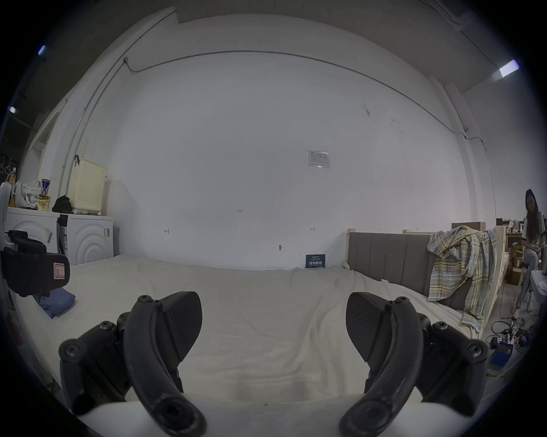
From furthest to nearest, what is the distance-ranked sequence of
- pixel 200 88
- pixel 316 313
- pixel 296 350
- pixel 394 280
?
pixel 200 88, pixel 394 280, pixel 316 313, pixel 296 350

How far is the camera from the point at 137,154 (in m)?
1.206

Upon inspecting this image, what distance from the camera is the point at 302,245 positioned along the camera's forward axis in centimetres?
132.1

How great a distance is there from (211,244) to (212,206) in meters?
0.305

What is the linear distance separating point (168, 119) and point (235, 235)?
4.634 ft

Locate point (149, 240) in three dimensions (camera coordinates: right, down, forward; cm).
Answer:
(-112.3, 20.2, 118.3)

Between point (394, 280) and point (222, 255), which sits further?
point (222, 255)

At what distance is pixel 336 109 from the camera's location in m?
1.457

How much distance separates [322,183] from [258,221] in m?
0.658

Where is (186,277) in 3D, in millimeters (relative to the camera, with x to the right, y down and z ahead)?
(-519, 353, 839)

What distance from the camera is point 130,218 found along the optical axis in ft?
3.841

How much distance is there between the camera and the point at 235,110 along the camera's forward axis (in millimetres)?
1335

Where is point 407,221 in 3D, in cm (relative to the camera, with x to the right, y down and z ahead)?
(156.7, 3.1, 147.2)

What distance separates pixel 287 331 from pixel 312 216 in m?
1.028

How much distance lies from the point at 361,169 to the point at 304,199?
707 mm

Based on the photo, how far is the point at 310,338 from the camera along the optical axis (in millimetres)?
391

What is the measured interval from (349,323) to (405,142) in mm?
2551

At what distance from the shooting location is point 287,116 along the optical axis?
1385 mm

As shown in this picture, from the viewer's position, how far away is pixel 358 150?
4.744 ft

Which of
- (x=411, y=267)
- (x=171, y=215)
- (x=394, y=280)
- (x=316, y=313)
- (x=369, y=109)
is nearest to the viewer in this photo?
(x=316, y=313)

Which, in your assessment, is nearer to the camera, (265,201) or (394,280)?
(394,280)

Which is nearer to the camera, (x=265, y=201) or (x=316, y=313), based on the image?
(x=316, y=313)

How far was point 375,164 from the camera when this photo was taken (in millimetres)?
1460
